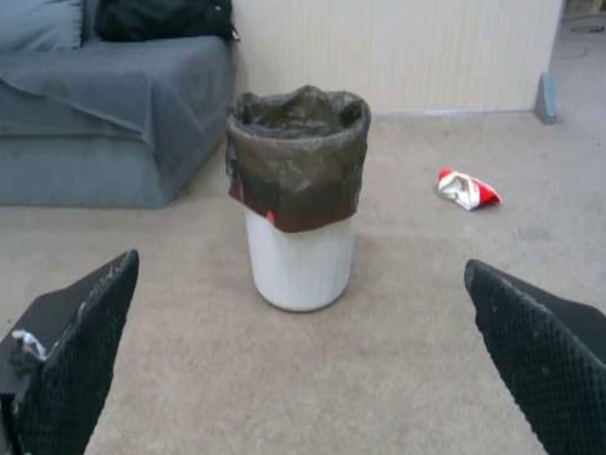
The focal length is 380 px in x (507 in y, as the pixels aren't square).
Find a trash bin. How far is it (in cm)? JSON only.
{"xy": [296, 153], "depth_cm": 57.5}
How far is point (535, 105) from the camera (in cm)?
141.9
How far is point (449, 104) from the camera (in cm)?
151.3
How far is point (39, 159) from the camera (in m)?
1.098
